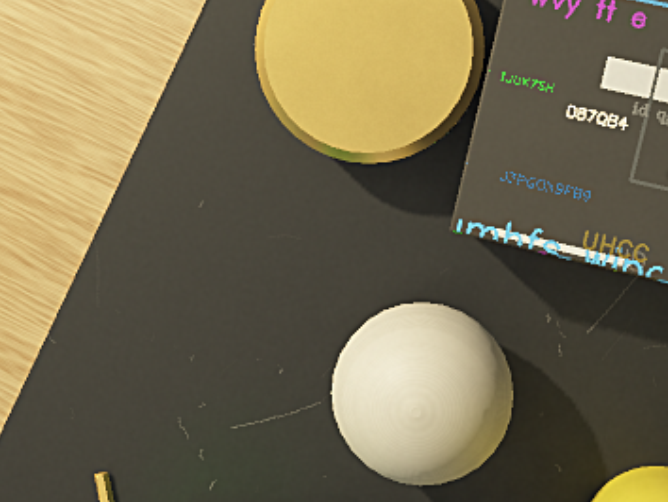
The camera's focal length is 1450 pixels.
distance camera the spot at pixel 455,216
In centimeters, please. No need to be exact. Digits only.
Answer: 51
I wonder if the spot at pixel 491,68 is further away from the camera than the spot at pixel 68,55.
Answer: no
Tell me the distance from the viewpoint to the spot at pixel 565,153. In centimeters, please. No need to be exact. Digits only.
Answer: 50
How far do you reckon the spot at pixel 68,55 is from the spot at pixel 455,216, in centimeters? No need to be exact. Digits only.
Answer: 105
Please report the distance between the lens and the spot at pixel 355,121. In centimeters, please. No need to be exact. Digits only.
Answer: 53
What's the distance from my viewpoint to the spot at pixel 183,480, in centimeters? No need to be exact. Digits only.
Answer: 59
At what distance from the camera does the spot at pixel 544,31 appear, in centimeters? No need to be exact. Digits only.
Answer: 50
